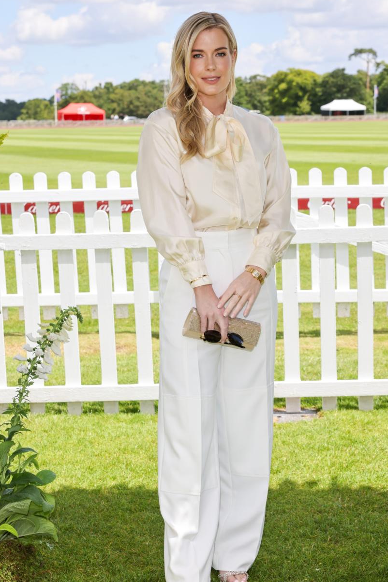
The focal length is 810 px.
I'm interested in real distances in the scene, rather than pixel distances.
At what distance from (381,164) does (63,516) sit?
28687mm

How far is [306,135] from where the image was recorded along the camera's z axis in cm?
5946

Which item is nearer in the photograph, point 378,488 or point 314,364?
point 378,488

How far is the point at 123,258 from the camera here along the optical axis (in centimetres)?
796

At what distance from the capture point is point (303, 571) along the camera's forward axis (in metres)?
3.33

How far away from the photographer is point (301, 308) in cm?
835

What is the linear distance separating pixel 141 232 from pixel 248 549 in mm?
2934

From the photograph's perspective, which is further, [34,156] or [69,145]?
[69,145]

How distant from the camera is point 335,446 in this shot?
471 cm

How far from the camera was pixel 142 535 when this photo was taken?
3.69m

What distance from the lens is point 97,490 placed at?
4178 mm

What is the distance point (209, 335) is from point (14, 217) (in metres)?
5.72

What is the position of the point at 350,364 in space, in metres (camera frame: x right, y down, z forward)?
(1.21, 0.57, 6.31)

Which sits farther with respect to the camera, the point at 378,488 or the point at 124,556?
the point at 378,488

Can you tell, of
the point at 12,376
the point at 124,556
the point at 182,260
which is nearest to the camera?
the point at 182,260

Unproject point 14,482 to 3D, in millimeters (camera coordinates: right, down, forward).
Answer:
(-742, 793, 3364)

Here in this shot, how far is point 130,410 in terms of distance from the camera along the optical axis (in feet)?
18.2

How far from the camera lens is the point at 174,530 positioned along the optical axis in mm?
3013

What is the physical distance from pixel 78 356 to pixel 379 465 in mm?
2060

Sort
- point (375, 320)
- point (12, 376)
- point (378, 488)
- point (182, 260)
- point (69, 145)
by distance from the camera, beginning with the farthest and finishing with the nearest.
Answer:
point (69, 145), point (375, 320), point (12, 376), point (378, 488), point (182, 260)

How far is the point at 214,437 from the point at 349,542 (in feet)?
3.02

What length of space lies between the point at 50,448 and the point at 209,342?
212 centimetres

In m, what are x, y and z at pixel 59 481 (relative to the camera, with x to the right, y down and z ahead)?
(-0.71, 1.01, 4.28)
